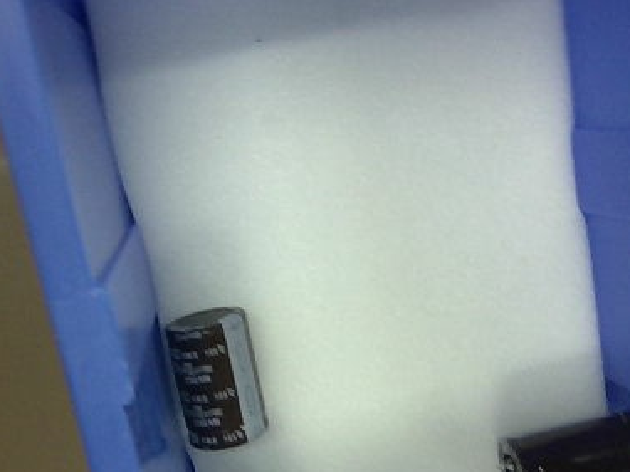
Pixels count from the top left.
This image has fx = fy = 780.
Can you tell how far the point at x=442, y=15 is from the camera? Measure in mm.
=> about 297 mm
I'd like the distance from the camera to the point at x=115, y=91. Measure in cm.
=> about 28.2 cm
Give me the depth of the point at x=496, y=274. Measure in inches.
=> about 12.5 in
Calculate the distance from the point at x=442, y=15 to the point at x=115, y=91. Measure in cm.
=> about 12.5 cm
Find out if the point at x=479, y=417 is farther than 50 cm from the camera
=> no
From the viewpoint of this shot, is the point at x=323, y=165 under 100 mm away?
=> no
